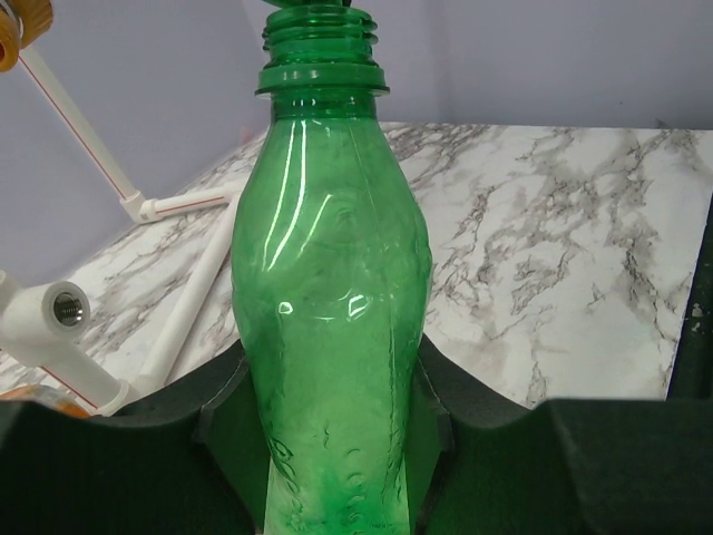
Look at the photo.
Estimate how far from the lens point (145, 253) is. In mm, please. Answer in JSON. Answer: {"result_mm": 614}
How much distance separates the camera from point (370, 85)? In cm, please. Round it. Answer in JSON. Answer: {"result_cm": 10}
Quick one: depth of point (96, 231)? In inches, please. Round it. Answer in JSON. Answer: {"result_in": 26}
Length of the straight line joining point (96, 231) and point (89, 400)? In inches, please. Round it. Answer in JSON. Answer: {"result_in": 16}
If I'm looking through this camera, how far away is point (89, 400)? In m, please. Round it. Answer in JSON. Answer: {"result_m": 0.33}
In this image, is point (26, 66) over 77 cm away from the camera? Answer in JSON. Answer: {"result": false}
